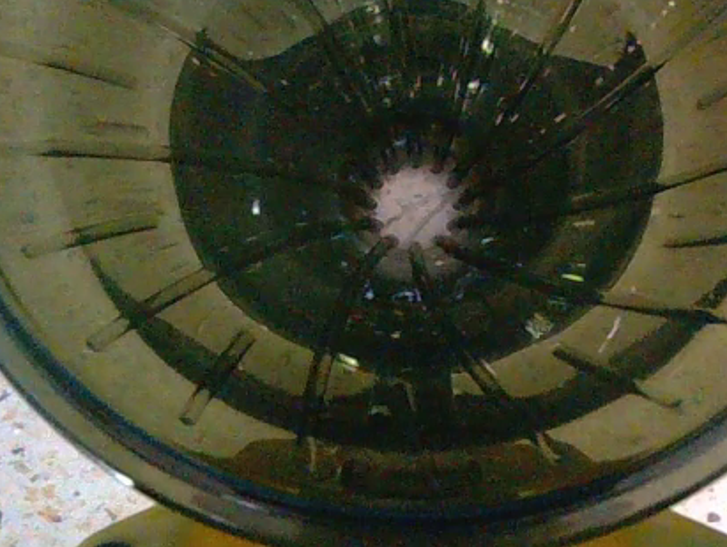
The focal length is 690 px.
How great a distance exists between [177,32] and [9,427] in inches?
3.51

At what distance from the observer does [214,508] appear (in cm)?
6.3

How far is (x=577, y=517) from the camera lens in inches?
2.43

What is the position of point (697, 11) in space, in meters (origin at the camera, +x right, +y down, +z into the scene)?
(0.048, -0.038, 0.094)

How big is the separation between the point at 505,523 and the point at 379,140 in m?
0.09

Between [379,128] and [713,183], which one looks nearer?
[713,183]

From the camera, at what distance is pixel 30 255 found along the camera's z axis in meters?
0.08

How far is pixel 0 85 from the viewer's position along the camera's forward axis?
0.260 ft

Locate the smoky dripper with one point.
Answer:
(402, 208)

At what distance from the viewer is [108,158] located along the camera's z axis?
0.318 ft

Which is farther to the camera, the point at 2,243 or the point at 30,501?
the point at 30,501

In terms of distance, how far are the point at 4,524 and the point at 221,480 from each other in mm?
103

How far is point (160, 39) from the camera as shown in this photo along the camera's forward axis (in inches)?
4.09

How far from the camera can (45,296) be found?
0.246 feet

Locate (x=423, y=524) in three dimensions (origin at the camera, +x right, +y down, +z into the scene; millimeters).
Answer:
(5, 22, 63)

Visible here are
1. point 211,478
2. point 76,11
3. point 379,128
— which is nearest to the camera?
point 211,478

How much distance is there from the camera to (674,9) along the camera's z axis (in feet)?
0.32
